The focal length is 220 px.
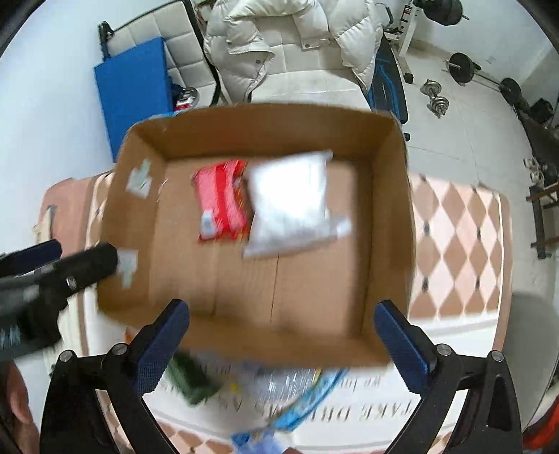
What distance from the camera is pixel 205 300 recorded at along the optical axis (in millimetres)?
313

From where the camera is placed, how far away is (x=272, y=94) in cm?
63.8

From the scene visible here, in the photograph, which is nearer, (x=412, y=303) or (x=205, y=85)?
(x=412, y=303)

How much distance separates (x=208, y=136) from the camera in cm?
29.4

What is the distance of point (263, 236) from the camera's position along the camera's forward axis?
28.7cm

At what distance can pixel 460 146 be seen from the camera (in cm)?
92.9

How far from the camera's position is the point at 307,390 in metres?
0.281

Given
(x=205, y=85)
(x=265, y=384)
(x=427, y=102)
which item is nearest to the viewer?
(x=265, y=384)

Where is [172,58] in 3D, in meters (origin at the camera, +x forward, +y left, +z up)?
(0.536, 0.368, 0.585)

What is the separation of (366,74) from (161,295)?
833 millimetres

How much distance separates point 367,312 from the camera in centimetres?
27.6

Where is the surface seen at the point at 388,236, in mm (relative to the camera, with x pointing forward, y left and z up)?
(251, -133, -10)

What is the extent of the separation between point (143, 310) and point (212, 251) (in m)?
0.144

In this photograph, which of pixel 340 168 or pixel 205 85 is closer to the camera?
pixel 340 168

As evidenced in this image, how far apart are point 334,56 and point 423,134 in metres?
0.730

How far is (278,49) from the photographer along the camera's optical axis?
0.539 metres

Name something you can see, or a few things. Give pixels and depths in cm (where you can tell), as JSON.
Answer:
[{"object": "white puffy jacket", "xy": [311, 23]}, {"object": "blue packet", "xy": [261, 440]}, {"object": "open cardboard box", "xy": [391, 216]}, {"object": "red packet", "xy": [221, 205], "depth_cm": 31.0}, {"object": "green packet", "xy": [190, 381]}, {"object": "white packet", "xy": [290, 205], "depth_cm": 27.9}]

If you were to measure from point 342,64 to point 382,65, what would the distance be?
609 millimetres
